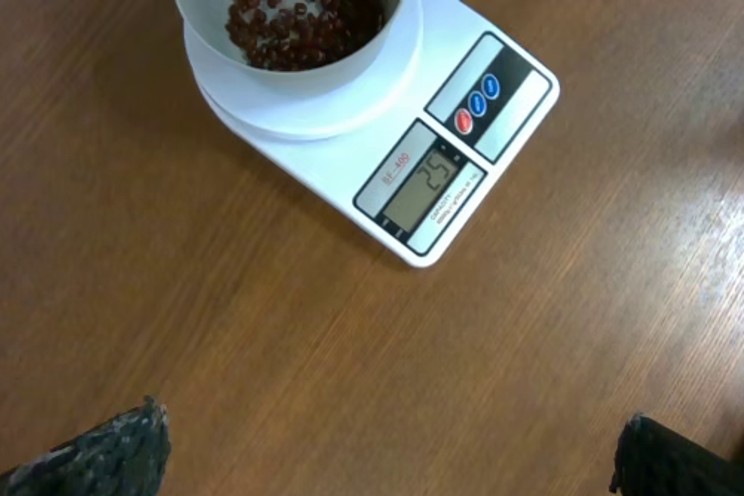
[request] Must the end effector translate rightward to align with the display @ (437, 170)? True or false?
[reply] True
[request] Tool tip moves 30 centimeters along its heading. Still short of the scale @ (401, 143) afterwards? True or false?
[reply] False
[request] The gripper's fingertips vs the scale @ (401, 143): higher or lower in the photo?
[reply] Lower
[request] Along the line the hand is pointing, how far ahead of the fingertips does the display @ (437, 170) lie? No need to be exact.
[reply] 22 centimeters
